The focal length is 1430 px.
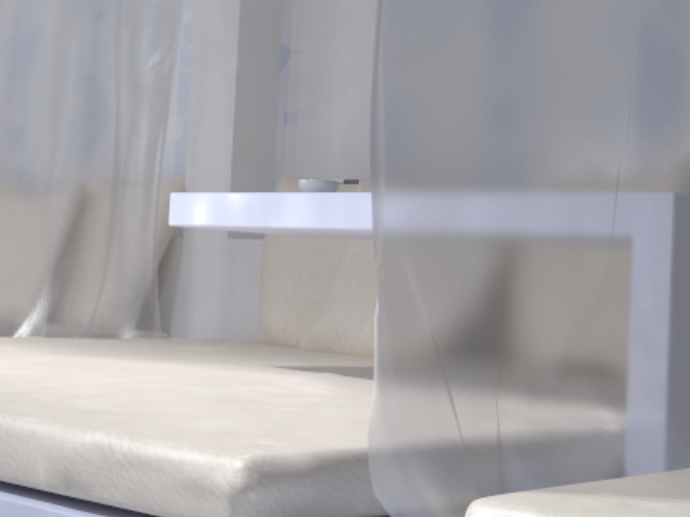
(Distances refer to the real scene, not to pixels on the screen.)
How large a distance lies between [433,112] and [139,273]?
273 centimetres

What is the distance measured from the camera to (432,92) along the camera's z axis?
5.24ft

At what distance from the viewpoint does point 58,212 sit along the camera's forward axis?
3.99 m

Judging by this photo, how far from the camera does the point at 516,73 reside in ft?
5.57

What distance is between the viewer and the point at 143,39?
424 centimetres

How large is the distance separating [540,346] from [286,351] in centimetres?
199

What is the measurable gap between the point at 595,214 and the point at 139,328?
2.58 meters

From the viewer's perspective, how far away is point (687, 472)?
5.53 ft

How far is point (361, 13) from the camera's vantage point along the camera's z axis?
14.3ft

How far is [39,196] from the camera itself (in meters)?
3.95

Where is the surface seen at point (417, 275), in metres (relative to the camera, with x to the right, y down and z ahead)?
(0.08, 0.02, 1.57)

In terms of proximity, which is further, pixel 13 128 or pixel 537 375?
pixel 13 128

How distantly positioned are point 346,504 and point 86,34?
2591 mm

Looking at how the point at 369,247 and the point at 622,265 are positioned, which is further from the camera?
the point at 369,247

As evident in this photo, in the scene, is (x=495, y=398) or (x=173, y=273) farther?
(x=173, y=273)

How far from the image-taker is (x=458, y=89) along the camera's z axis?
64.2 inches

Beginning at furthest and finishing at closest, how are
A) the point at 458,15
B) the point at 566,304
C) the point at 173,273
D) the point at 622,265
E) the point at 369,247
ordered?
the point at 173,273
the point at 369,247
the point at 622,265
the point at 566,304
the point at 458,15

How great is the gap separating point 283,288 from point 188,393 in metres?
1.87

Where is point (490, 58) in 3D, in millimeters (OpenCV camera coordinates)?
(168, -232, 1676)

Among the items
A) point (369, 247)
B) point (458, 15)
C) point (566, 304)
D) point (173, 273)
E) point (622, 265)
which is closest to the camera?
point (458, 15)

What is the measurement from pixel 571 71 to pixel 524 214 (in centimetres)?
19

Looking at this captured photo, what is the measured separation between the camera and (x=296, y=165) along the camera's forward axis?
4488 millimetres

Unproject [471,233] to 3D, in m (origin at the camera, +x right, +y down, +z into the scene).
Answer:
(0.14, -0.03, 1.65)
